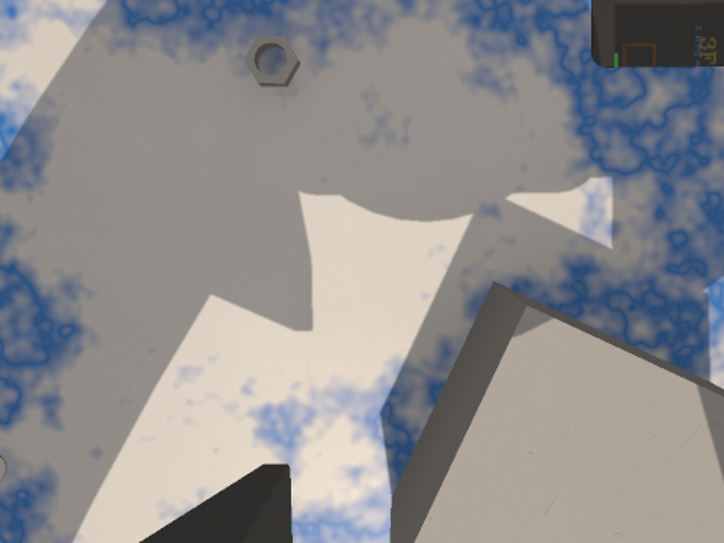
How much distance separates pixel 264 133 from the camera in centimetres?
19.1

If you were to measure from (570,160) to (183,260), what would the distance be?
0.085m

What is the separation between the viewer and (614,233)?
189mm

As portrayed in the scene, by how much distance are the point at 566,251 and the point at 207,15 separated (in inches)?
3.57

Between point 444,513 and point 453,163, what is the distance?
7.8cm

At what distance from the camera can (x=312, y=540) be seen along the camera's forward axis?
0.642ft

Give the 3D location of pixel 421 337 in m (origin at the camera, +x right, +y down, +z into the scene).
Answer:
(0.013, 0.014, 0.192)

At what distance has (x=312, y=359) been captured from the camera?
0.193 meters

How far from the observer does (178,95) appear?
191 millimetres

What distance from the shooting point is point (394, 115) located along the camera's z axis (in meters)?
0.189

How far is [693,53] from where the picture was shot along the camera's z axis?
185 millimetres

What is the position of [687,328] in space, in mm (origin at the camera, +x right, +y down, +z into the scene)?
(70, 12, 189)

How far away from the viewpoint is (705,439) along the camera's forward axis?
0.139m

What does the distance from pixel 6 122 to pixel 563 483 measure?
136 mm

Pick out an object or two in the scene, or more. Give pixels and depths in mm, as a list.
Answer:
- block (585, 444): 140 mm
- nut (260, 49): 186 mm
